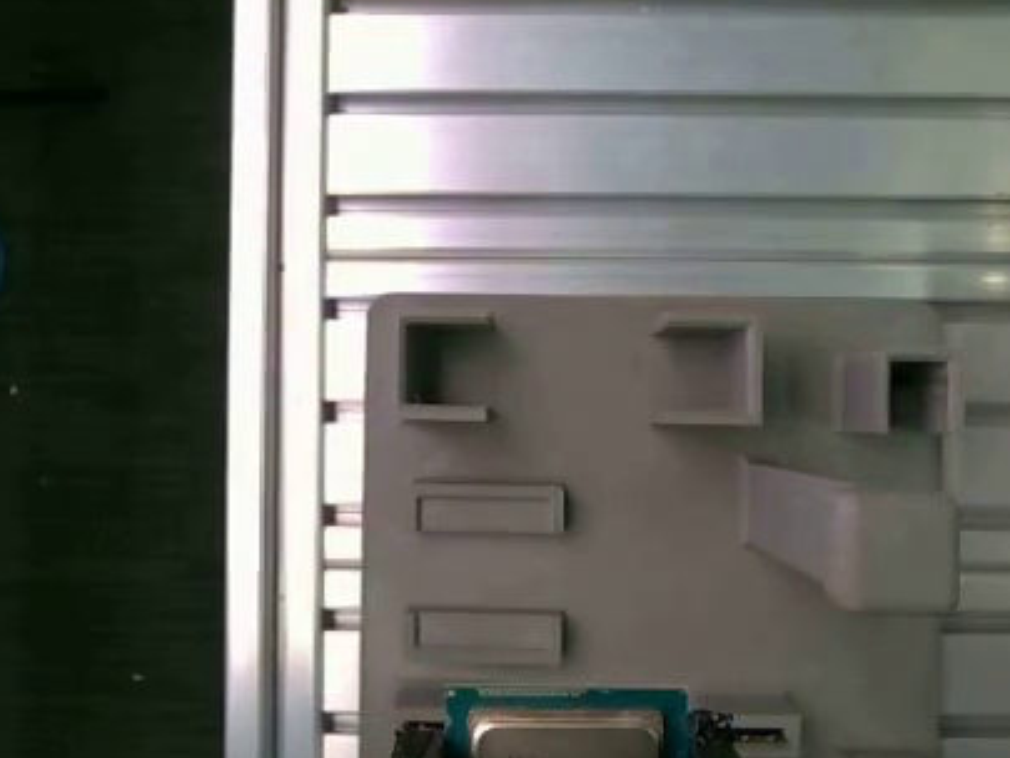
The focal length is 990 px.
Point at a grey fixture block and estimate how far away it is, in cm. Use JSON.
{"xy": [876, 547], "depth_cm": 23.2}
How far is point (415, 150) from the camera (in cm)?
38.2
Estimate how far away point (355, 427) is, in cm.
38.0
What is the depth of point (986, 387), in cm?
37.7
